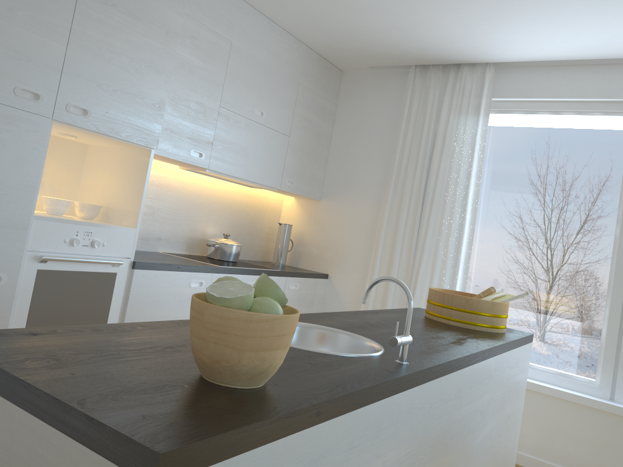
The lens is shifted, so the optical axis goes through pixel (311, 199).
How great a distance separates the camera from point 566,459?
338cm

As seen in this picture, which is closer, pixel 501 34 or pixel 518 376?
pixel 518 376

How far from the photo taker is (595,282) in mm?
3522

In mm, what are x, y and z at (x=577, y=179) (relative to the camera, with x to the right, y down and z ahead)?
(1815, -140, 3672)

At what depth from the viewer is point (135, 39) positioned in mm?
2673

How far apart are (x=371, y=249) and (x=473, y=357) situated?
2550 millimetres

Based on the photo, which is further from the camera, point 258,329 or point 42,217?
point 42,217

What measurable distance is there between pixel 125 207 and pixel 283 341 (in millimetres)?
2170

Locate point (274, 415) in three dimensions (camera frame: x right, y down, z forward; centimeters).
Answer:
(-6, 34, 84)

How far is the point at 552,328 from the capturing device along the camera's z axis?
142 inches

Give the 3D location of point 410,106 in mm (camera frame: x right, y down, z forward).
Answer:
(782, -735, 4262)

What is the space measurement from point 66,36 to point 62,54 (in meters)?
0.08

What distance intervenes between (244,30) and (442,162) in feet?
5.61

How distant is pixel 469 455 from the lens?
6.09ft

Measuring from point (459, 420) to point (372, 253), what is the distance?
2539mm

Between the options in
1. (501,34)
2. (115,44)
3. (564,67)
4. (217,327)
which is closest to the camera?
(217,327)

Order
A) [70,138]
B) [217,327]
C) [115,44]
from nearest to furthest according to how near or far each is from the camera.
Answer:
[217,327], [115,44], [70,138]

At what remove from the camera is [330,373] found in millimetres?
1174

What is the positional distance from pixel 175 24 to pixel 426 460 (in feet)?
7.86

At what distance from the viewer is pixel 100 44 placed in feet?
8.24

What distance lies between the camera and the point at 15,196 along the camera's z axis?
2.26 metres

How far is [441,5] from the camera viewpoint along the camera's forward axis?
10.4 ft

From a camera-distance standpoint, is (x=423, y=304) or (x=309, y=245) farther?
(x=309, y=245)
